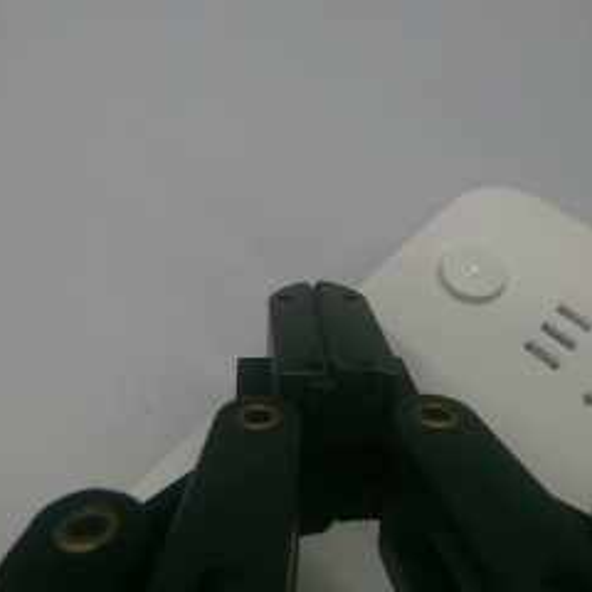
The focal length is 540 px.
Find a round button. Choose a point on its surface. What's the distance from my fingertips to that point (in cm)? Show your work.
Where the fingertips would meet: at (295, 327), depth ≈ 11.2 cm
Round button: at (474, 277), depth ≈ 12.6 cm
Forward = object depth - fingertip depth = 12.6 - 11.2 = 1.4 cm
Right of the fingertips ≈ 4.3 cm
Down from the fingertips ≈ -1.1 cm
Distance = √(forward² + right² + down²) = √(1.4² + 4.3² + (-1.1)²) = 4.7 cm
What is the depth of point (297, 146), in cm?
19.8
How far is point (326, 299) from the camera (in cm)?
9.6
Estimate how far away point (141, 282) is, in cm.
16.8
